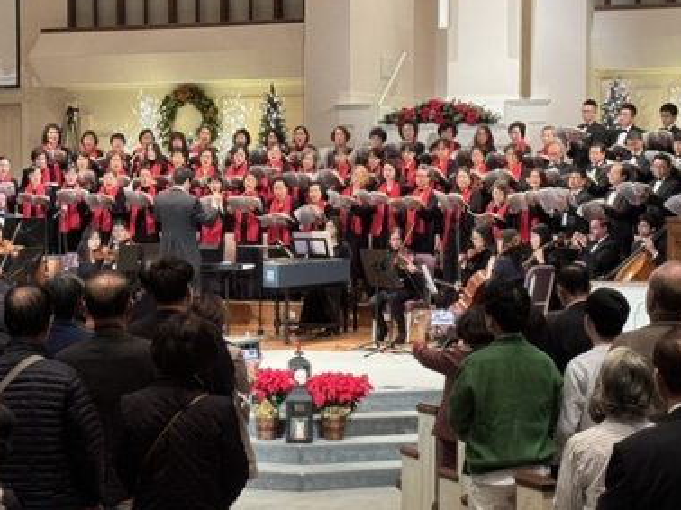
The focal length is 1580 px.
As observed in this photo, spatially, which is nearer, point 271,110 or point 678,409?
point 678,409

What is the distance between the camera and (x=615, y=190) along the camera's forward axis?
42.5 feet

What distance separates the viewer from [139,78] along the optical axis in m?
19.6

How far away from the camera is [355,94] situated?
60.4 feet

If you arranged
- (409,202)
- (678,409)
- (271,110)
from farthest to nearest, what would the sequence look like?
(271,110) → (409,202) → (678,409)

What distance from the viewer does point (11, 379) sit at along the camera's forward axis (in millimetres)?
4226

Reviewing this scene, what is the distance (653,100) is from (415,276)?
19.8 feet

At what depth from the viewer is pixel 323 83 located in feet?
60.5

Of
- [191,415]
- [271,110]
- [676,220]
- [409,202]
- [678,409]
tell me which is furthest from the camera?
[271,110]

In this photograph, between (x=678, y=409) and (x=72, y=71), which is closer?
(x=678, y=409)

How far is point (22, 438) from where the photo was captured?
166 inches

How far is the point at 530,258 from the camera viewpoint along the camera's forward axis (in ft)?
41.7

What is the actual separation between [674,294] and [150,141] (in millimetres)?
11996

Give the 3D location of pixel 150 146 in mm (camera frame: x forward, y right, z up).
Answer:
(16273, -1958, 1113)

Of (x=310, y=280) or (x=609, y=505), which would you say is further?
(x=310, y=280)

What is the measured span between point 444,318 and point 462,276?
247 centimetres

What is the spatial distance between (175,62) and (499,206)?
7.05m

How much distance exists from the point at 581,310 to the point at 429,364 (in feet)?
2.15

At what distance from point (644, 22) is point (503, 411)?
41.2 feet

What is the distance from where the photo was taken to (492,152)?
567 inches

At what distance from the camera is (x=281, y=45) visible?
1899cm

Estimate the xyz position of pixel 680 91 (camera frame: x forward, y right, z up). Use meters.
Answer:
(17.65, 3.77, 1.82)

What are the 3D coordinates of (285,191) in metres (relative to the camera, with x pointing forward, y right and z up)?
(14.36, -0.50, 0.57)
